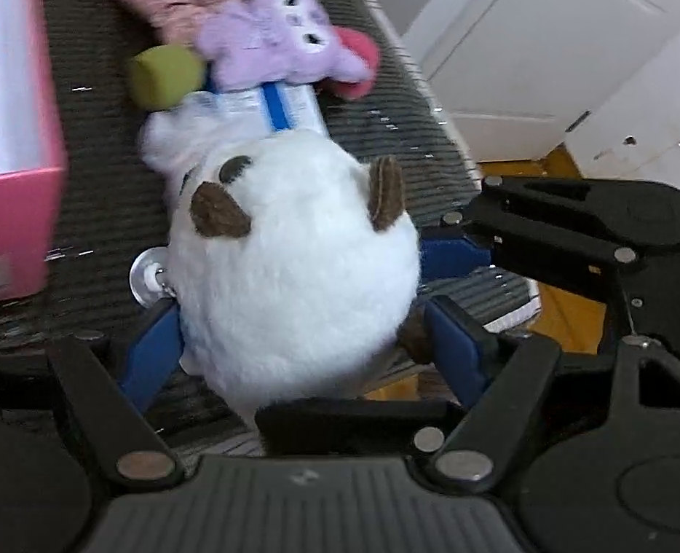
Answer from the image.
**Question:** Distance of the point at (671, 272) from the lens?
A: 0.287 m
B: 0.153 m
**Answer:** B: 0.153 m

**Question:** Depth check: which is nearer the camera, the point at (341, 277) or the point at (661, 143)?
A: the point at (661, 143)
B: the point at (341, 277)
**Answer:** B: the point at (341, 277)

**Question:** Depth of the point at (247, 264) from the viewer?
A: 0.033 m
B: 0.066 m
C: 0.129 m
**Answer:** C: 0.129 m

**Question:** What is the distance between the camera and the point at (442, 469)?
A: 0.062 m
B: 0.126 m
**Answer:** A: 0.062 m

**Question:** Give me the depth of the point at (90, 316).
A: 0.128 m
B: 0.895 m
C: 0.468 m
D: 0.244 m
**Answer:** D: 0.244 m

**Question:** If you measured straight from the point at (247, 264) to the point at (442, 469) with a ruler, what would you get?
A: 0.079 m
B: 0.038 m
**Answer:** A: 0.079 m

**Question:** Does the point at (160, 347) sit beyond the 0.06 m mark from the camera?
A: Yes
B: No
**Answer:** A: Yes

